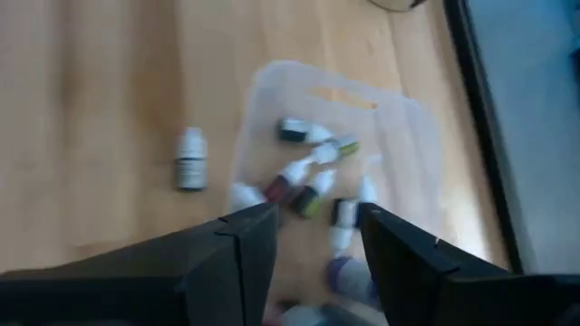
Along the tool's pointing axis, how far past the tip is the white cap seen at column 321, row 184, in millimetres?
136 millimetres or so.
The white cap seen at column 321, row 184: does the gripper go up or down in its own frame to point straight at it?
Shift down.
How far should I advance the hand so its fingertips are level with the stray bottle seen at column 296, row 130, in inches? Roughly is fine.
It's 6 inches.
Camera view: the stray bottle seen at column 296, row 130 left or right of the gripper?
Going by the photo, left.
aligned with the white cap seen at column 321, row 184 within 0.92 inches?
No
